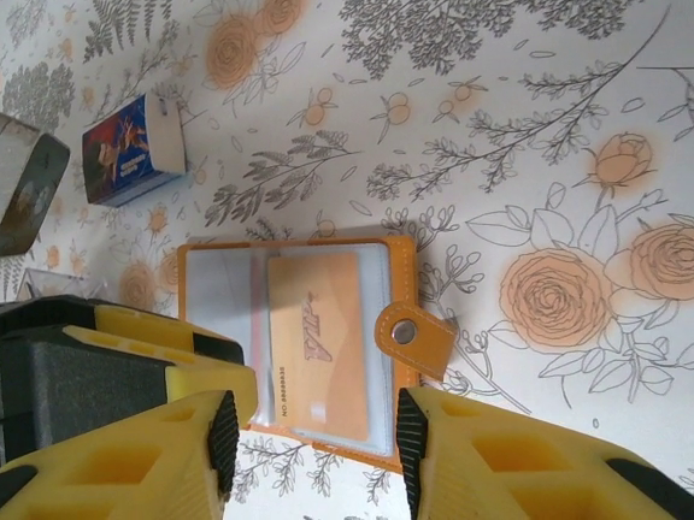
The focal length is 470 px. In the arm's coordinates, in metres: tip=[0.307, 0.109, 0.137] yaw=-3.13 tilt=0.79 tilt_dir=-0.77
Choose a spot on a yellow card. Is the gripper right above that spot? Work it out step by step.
Yellow card: pixel (317, 352)
Where the gripper would land: (489, 334)
Offset right in the image ≈ -0.077 m
Offset up in the image ≈ -0.012 m
Image right, in the arm's axes = (cos(yaw), sin(yaw)) = (cos(-3.13), sin(-3.13)) = (-1.000, -0.012)
Image up, in the arm's axes = (-sin(yaw), cos(yaw)) = (0.012, -1.000)
Move = offset right × image right + offset up × image up = -0.077 × (-1.000, -0.012) + (-0.012) × (0.012, -1.000) = (0.077, 0.013) m
Target = tip + move = (0.307, 0.109) + (0.077, 0.013) = (0.384, 0.122) m
Length of the move = √(0.077² + 0.013²) = 0.078 m
Lined up (within 0.02 m)? 0.078 ≥ 0.02, so no
